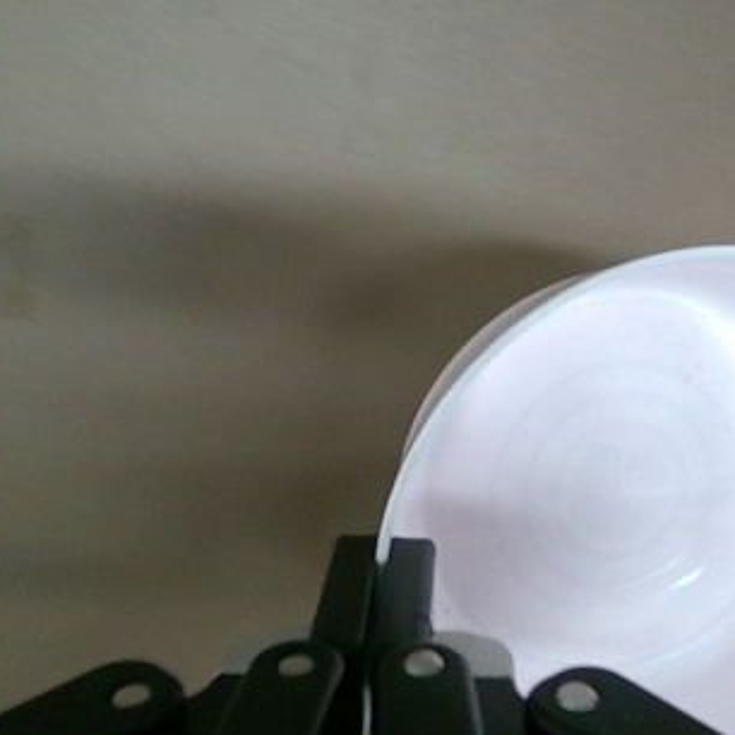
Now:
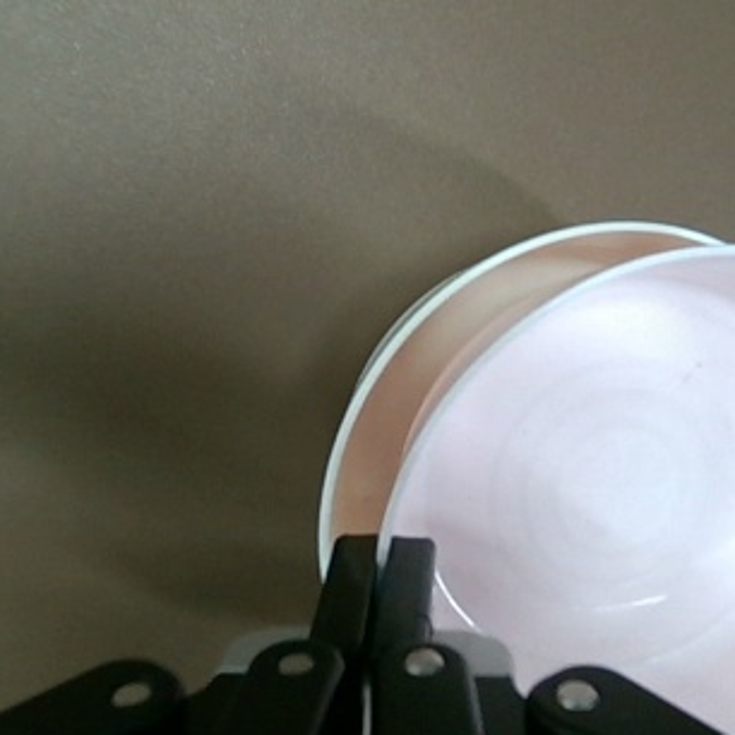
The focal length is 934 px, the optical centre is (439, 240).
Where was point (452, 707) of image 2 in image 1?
on the gripper
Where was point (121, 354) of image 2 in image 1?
out of view
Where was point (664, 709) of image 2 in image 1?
on the gripper
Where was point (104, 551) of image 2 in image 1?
out of view
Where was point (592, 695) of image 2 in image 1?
on the gripper
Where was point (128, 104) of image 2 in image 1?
out of view
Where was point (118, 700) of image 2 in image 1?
on the gripper
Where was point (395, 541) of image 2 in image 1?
on the gripper
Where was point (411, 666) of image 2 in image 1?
on the gripper
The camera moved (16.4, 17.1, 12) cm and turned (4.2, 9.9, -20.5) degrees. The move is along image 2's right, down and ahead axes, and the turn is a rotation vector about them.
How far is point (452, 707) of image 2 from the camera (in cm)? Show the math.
Same point in image 1: it moves with the camera, so can't triangulate
Depth by eye ≈ 10.8 cm
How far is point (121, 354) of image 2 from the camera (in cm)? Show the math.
Same point in image 1: out of view, so can't triangulate
Depth by eye ≈ 20.5 cm
